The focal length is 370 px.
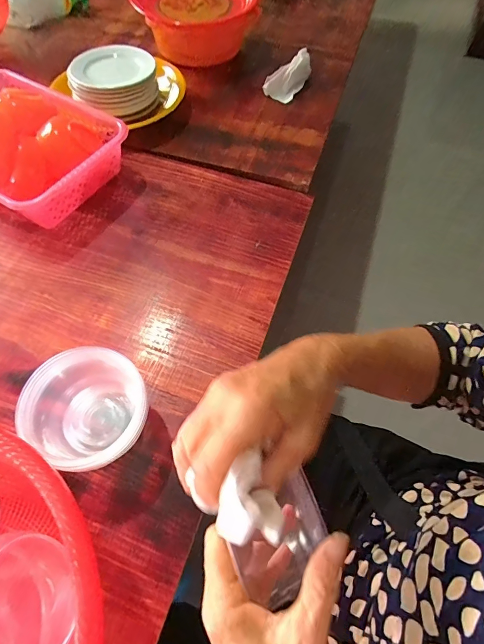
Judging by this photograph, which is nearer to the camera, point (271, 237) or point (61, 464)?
point (61, 464)

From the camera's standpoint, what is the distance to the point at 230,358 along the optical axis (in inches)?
18.08

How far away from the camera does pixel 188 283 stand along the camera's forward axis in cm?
51.4

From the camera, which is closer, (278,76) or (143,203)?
(143,203)

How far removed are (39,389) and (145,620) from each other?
233 millimetres

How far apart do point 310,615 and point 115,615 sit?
23.5cm

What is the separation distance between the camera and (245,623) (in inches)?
8.01

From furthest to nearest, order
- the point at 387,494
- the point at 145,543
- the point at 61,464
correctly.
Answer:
the point at 387,494
the point at 145,543
the point at 61,464

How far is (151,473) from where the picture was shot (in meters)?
0.399

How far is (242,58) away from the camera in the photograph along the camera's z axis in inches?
32.61

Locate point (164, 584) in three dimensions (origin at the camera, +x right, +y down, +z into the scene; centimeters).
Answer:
(-7.4, 24.9, 35.0)

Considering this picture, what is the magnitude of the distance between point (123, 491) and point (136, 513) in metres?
0.026

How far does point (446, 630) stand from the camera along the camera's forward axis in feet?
0.766

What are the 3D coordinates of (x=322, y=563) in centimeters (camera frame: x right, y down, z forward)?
(4.6, 13.8, 21.0)

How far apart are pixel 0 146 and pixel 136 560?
548 mm

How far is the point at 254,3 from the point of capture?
2.474 feet

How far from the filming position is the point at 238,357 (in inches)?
18.13

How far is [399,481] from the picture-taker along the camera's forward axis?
1.394 feet

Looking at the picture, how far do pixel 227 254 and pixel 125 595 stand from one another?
16.33 inches

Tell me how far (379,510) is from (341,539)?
212 millimetres

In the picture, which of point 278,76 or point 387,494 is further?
point 278,76

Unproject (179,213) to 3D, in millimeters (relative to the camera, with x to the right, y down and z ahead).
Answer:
(-97, -169, 573)

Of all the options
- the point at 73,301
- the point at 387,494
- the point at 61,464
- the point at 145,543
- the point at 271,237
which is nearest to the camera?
the point at 61,464
